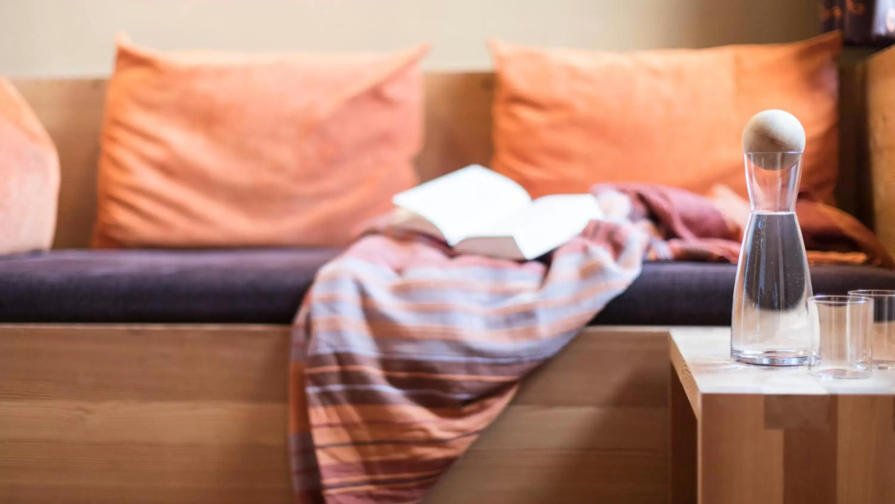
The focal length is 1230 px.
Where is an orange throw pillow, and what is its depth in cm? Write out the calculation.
Location: (658, 114)
Edge pixels: (494, 122), (835, 106)
Size in pixels = √((835 - 494)² + (122 - 106)²) = 341 px
Actual size ≈ 61.6 cm
Depth = focal length · actual size / size in pixels = 1230 · 61.6 / 341 = 222.2 cm
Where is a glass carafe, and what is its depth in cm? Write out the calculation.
Location: (771, 268)
Edge pixels: (770, 365), (773, 152)
Size in pixels = √((773 - 770)² + (365 - 152)²) = 213 px
Actual size ≈ 23.7 cm
Depth = focal length · actual size / size in pixels = 1230 · 23.7 / 213 = 136.9 cm
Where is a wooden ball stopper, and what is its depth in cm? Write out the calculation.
Location: (773, 138)
Edge pixels: (743, 131), (804, 146)
Size in pixels = √((804 - 743)² + (146 - 131)²) = 63 px
Actual size ≈ 6.9 cm
Depth = focal length · actual size / size in pixels = 1230 · 6.9 / 63 = 134.7 cm
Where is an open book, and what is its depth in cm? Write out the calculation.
Location: (493, 215)
Edge pixels: (395, 204), (600, 217)
Size in pixels = √((600 - 395)² + (217 - 204)²) = 205 px
Actual size ≈ 31.7 cm
Depth = focal length · actual size / size in pixels = 1230 · 31.7 / 205 = 190.2 cm
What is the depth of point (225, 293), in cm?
175.1
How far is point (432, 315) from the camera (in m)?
1.650
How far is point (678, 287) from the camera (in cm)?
170.3
